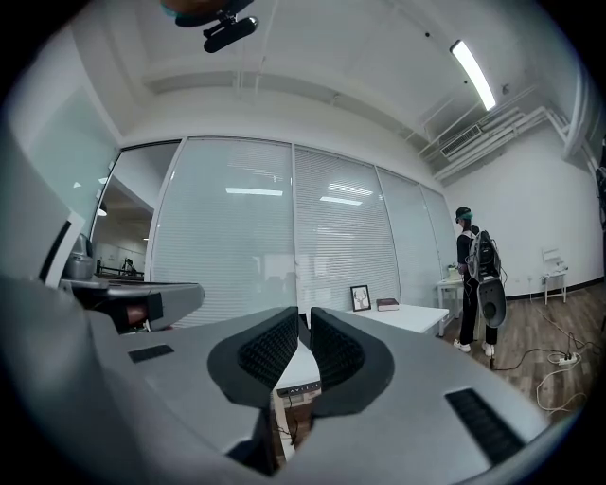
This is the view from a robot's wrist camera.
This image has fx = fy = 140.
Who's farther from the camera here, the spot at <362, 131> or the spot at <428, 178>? The spot at <428, 178>.
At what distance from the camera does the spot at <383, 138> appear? 6.5 feet.
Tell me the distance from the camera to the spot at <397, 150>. 6.7 feet.
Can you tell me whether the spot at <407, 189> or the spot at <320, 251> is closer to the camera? The spot at <320, 251>.
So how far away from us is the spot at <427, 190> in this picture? 6.7 feet.
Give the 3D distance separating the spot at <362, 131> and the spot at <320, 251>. 6.9 feet.
